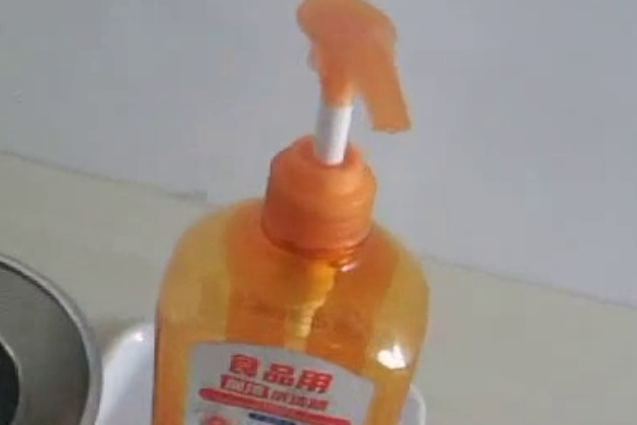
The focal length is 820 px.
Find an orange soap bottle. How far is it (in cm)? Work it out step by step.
Position in the image: (292, 302)
Edges: (166, 275), (418, 353)
Size in pixels = √((418 − 166)² + (353 − 275)²) = 264 px
Physical size ≈ 9.3 cm
Depth = focal length × physical size / size in pixels = 820 × 9.3 / 264 = 28.9 cm
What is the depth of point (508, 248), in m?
0.63
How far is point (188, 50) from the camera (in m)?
0.56
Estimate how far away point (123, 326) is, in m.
0.55
